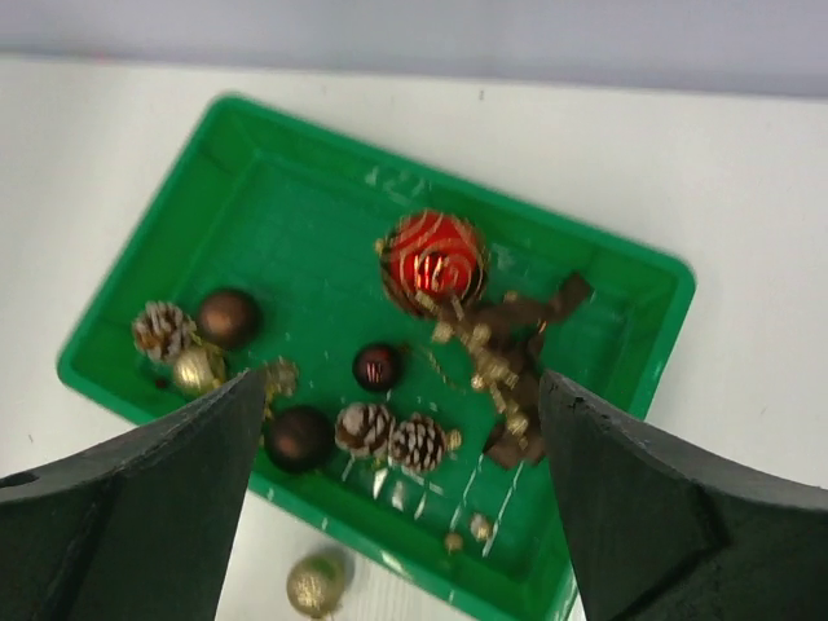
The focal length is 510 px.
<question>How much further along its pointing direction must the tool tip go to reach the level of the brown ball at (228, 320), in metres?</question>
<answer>0.151 m</answer>
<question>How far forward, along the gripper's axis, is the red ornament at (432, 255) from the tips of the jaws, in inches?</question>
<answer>6.1 in</answer>
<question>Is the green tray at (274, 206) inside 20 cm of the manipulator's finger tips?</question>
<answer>no</answer>
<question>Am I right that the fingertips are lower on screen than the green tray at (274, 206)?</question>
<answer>yes</answer>
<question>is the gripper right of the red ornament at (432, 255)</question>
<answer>no</answer>
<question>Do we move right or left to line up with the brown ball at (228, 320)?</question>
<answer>left</answer>
